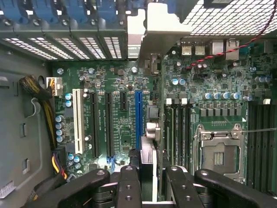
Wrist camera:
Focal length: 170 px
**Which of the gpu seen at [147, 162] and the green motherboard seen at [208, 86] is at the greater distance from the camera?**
The green motherboard

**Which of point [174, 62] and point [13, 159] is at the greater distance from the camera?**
Point [174, 62]

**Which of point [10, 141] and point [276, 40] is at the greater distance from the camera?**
Point [276, 40]

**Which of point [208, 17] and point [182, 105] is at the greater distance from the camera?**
Point [182, 105]

